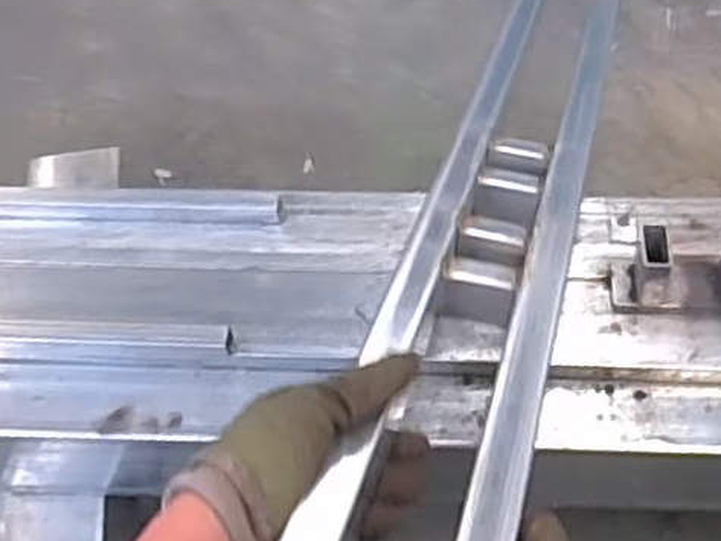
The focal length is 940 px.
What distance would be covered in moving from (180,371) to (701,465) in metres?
0.417

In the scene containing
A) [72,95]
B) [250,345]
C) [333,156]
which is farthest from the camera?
[72,95]

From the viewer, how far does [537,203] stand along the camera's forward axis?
0.684 m

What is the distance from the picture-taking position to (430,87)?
1.233 meters

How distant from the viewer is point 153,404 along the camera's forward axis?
2.354 ft

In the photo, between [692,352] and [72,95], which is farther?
[72,95]

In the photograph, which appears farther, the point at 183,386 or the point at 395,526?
the point at 183,386

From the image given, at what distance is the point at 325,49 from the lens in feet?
4.302

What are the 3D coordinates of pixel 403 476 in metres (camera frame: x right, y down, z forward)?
(0.026, 0.123, 0.559)

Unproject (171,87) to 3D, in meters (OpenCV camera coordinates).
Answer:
(-0.257, -0.250, 1.310)

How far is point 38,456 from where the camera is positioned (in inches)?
31.36

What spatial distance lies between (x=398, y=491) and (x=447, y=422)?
0.497 feet

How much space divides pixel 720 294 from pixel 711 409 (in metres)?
0.085

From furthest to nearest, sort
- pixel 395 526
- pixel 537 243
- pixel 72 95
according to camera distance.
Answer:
pixel 72 95 → pixel 537 243 → pixel 395 526

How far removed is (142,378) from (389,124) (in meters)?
0.591

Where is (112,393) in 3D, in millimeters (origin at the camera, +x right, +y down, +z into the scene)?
(-187, 94, 724)

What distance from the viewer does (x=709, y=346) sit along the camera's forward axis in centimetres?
67.8

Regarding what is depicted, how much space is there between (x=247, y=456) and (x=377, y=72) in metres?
0.887

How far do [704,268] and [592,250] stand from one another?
0.087 meters

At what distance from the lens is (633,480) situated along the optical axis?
700 millimetres

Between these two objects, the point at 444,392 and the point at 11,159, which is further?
the point at 11,159

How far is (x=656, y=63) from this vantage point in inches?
48.53

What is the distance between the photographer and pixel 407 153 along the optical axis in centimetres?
118.1
